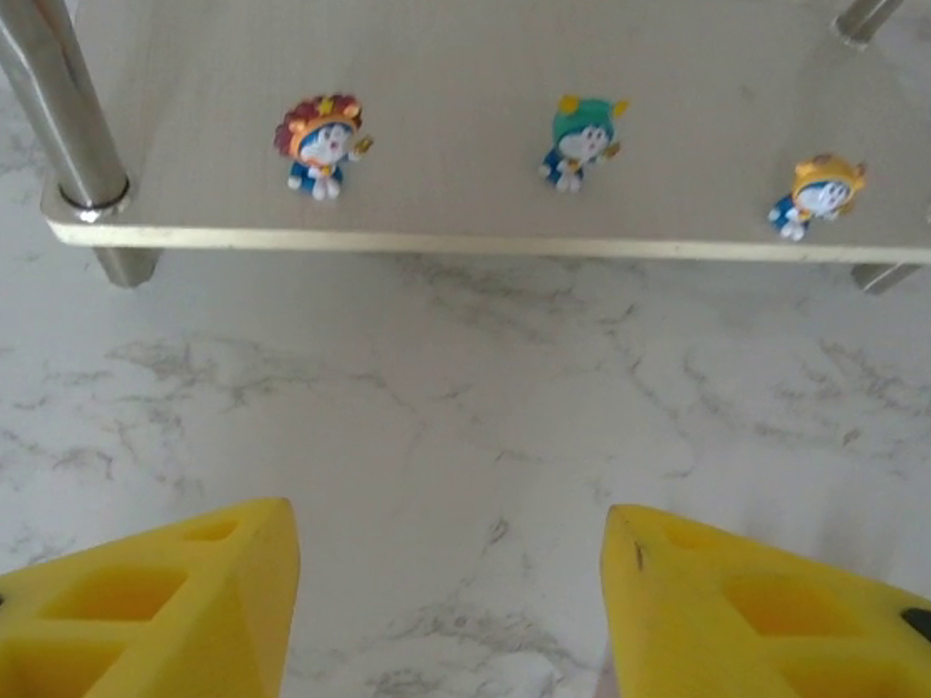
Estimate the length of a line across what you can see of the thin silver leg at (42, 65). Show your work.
Physical span ≈ 2.3 cm
Edge pixels: (11, 81), (79, 48)
Span in the image = √((79 − 11)² + (81 − 48)²) = 76 px
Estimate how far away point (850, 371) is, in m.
0.401
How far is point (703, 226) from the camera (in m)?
0.339
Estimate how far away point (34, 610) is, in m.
0.063
